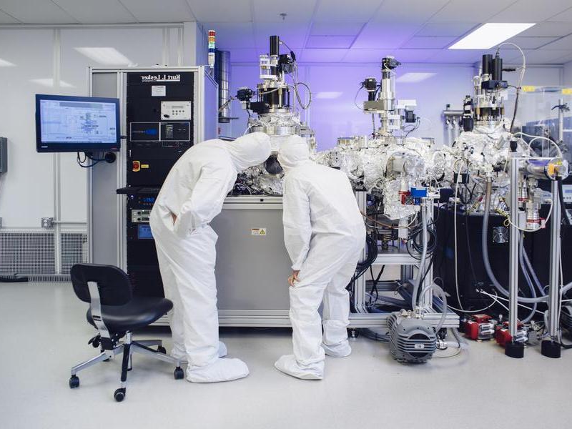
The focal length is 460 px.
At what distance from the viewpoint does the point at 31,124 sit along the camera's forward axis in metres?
4.31

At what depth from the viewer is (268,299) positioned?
2.85 metres

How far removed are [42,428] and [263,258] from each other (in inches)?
56.5

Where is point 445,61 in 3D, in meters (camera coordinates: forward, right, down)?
(6.15, 2.10, -2.02)

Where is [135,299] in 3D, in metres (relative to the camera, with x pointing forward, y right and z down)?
(2.30, -0.75, 0.42)

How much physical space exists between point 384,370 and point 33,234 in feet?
11.5

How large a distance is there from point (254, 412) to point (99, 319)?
787mm

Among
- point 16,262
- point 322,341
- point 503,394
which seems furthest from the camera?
point 16,262

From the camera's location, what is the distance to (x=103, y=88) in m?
3.01

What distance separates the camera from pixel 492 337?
286cm

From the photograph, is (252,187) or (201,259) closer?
(201,259)

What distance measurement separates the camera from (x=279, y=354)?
8.59ft

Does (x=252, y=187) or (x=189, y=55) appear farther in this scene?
(x=189, y=55)

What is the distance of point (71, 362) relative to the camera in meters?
2.46

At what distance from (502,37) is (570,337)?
3504mm

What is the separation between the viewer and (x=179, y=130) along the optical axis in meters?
2.95

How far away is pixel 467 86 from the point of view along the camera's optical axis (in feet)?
20.4

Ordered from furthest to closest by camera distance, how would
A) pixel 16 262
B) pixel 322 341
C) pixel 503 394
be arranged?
pixel 16 262, pixel 322 341, pixel 503 394

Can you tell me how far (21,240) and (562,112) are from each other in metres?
5.21

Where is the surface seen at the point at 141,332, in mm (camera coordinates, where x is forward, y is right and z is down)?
(2947, -928, 758)

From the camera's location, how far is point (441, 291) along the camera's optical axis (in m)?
2.65

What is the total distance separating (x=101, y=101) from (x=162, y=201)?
1.02 meters
